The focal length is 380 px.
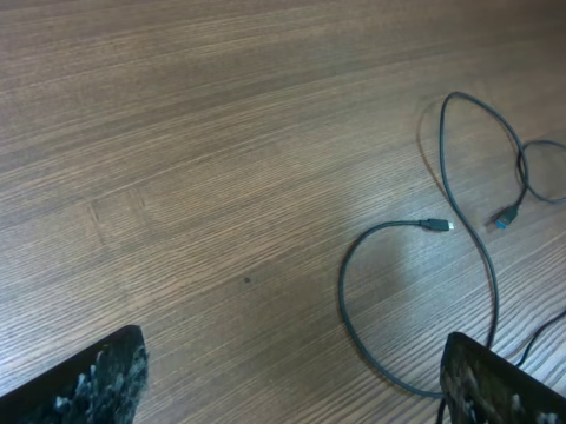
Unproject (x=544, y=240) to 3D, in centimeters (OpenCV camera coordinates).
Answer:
(31.4, 3.5, 44.3)

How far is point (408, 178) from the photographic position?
40.9 cm

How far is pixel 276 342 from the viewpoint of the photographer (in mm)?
321

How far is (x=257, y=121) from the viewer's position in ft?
1.23

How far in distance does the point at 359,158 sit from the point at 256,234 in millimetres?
139

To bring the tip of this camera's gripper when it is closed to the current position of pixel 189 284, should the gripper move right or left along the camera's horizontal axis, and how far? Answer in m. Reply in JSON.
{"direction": "left", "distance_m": 0.079}

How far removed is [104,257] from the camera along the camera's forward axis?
302mm

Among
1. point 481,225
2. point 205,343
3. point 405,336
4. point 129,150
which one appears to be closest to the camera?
point 205,343

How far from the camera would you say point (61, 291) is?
28.7 centimetres

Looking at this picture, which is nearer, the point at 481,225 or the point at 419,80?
the point at 481,225

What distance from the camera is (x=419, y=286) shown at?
1.234 feet

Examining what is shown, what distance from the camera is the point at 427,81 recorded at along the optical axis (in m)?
0.46

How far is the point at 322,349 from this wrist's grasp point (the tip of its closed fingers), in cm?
25.3

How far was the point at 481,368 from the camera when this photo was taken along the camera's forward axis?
0.07 m

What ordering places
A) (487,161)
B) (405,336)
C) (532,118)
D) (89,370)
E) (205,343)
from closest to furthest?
(89,370) < (205,343) < (405,336) < (487,161) < (532,118)

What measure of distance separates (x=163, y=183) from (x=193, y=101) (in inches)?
3.37

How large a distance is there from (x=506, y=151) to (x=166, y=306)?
0.43 metres

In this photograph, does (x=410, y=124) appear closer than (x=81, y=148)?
No

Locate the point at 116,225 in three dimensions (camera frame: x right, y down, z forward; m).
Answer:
(-0.133, 0.011, 0.311)

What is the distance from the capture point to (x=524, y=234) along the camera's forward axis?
437 millimetres

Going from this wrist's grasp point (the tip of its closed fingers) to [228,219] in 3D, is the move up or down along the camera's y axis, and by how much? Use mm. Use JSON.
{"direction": "up", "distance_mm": 27}

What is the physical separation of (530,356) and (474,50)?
388 mm

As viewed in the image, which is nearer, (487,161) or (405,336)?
(405,336)

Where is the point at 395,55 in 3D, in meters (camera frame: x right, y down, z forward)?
(0.136, -0.188, 0.454)

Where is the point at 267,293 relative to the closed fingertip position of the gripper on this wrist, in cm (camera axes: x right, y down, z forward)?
(-1.6, 3.7, 23.5)

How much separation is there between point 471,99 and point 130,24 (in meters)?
0.40

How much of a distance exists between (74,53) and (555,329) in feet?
1.85
